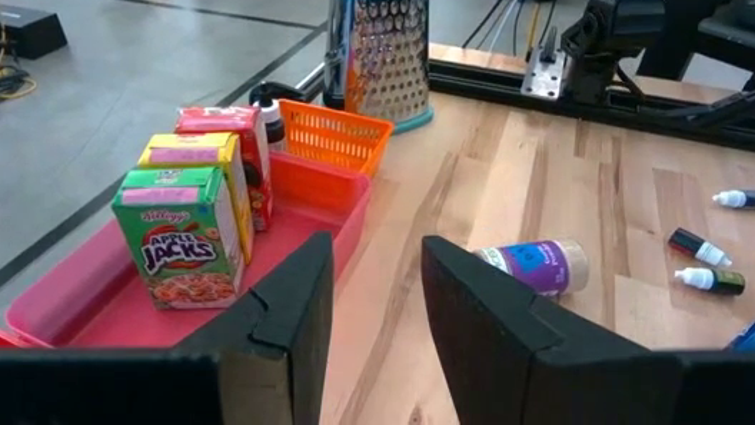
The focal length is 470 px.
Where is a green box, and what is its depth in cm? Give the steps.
Pixel: (170, 205)
Edges: (126, 241), (238, 236)
Size in the image = √((238 − 126)² + (241 − 236)²) = 112 px
Actual size ≈ 8.3 cm
Depth = focal length × actual size / size in the image = 470 × 8.3 / 112 = 34.8 cm
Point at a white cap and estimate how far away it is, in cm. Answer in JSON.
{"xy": [695, 276], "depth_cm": 40.0}
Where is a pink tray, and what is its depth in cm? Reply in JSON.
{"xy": [85, 308], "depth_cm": 38.3}
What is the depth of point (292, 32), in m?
3.122
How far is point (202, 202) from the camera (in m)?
0.325
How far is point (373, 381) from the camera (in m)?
0.346
